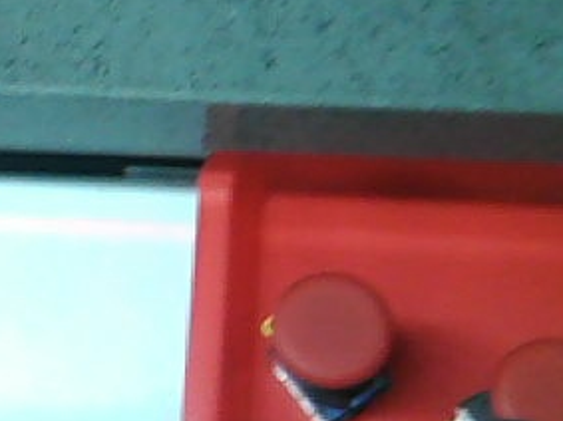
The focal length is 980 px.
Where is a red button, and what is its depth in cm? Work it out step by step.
Pixel: (333, 324)
Opposite edges: (273, 331), (390, 331)
Apparent size = 390 - 273 = 117 px
Real size ≈ 3.6 cm
Distance from the camera = focal length * real size / apparent size = 980 * 3.6 / 117 = 30.2 cm
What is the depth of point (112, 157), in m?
0.422
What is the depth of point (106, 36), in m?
0.334
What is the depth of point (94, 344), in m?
0.395
